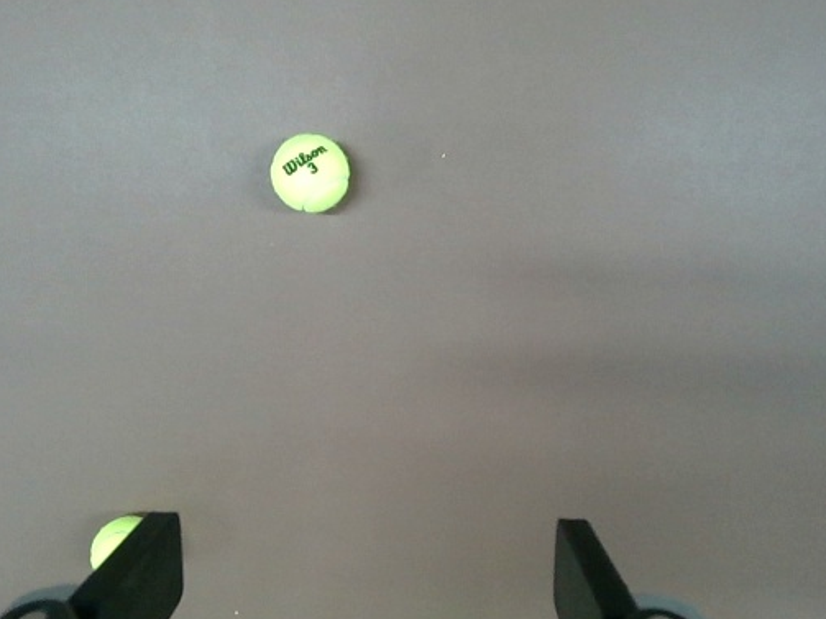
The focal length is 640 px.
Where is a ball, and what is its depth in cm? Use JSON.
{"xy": [311, 166], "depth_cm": 54.0}
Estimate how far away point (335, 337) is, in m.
0.63
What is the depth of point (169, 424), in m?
0.65
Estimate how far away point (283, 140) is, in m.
0.59
